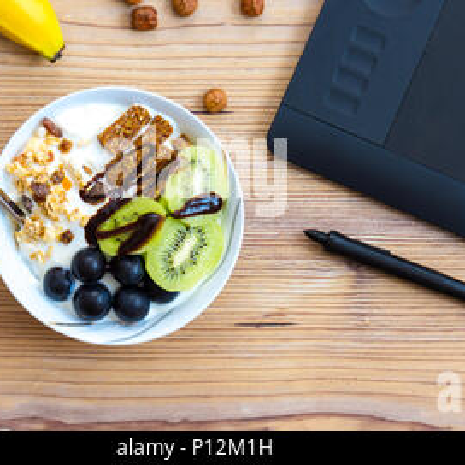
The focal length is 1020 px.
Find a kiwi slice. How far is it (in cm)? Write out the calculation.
Pixel: (197, 180)
Edges: (182, 221), (214, 149)
Apparent size = √((214 − 182)² + (221 − 149)²) = 79 px
Physical size ≈ 4.7 cm
Depth = focal length × physical size ÷ apparent size = 1020 × 4.7 ÷ 79 = 60.7 cm
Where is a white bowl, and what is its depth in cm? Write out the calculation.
Pixel: (62, 310)
Edges: (89, 91), (123, 344)
Apparent size = √((123 − 89)² + (344 − 91)²) = 255 px
Physical size ≈ 15.1 cm
Depth = focal length × physical size ÷ apparent size = 1020 × 15.1 ÷ 255 = 60.4 cm
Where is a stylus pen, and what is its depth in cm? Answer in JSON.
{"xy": [421, 276], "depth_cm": 62.9}
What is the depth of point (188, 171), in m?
0.606
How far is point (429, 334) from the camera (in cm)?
63.9
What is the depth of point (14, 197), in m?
0.607
